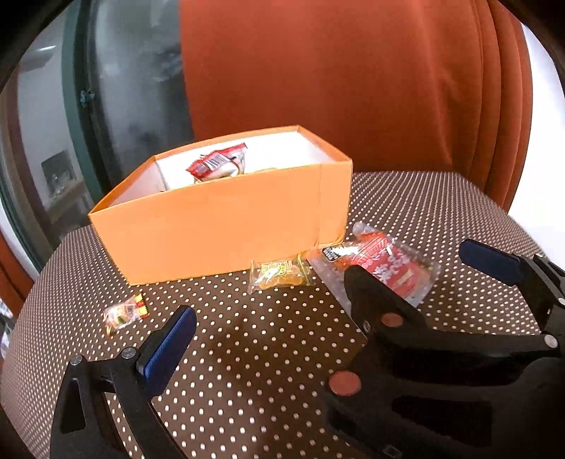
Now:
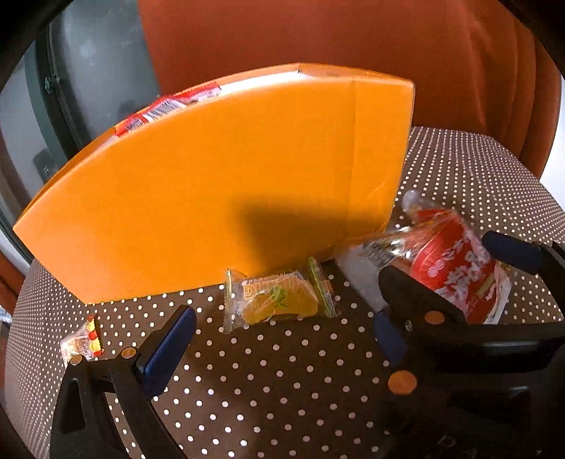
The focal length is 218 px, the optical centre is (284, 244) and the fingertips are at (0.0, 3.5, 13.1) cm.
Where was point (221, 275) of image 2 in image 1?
[245, 265]
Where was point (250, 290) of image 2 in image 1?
[262, 269]
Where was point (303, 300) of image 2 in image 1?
[294, 276]
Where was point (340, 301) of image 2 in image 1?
[315, 278]
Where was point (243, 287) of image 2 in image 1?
[258, 269]
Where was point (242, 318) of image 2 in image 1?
[258, 286]
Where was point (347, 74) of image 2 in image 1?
[324, 147]
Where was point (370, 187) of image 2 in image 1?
[332, 217]
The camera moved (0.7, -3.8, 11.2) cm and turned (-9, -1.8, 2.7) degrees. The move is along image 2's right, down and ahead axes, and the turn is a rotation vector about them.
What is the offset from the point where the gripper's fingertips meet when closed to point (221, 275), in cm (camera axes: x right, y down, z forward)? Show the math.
Match in image 1: (245, 265)
Lens distortion: small
Corrected for the turn = (245, 265) rotated by (9, 1.8, -2.7) degrees = (252, 232)
Shift in y = 232 - 275 = -43 px
Pixels from centre = 232 - 244 = -12 px
Depth = (focal length · move down - pixels from centre · move ahead) / shift = (218 · (-3.8) - (-12) · 11.2) / (-43) = (-828.4 - (-134.4)) / (-43) = -694 / (-43) = 16.1 cm
Right of the camera ≈ -4.8 cm
Down from the camera ≈ 2.4 cm
From the fingertips = (right, down, depth) - fingertips = (-4.8, 2.4, 16.1) - (0.0, 3.5, 13.1) = (-4.8, -1.1, 3.0) cm
Between the fingers? no
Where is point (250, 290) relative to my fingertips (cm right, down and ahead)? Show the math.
Match in image 1: (262, 269)
Lens distortion: small
Corrected for the turn = (262, 269) rotated by (9, 1.8, -2.7) degrees = (269, 235)
Shift in y = 235 - 290 = -55 px
Pixels from centre = 235 - 244 = -9 px
Depth = (focal length · move down - pixels from centre · move ahead) / shift = (218 · (-3.8) - (-9) · 11.2) / (-55) = (-828.4 - (-100.8)) / (-55) = -727.6 / (-55) = 13.2 cm
Right of the camera = (x - centre x) · depth / focal length = (250 - 284) · 13.2 / 218 = -2.1 cm
Down from the camera = (y - centre y) · depth / focal length = (290 - 244) · 13.2 / 218 = 2.8 cm
From the fingertips = (right, down, depth) - fingertips = (-2.1, 2.8, 13.2) - (0.0, 3.5, 13.1) = (-2.1, -0.7, 0.1) cm
Between the fingers? maybe
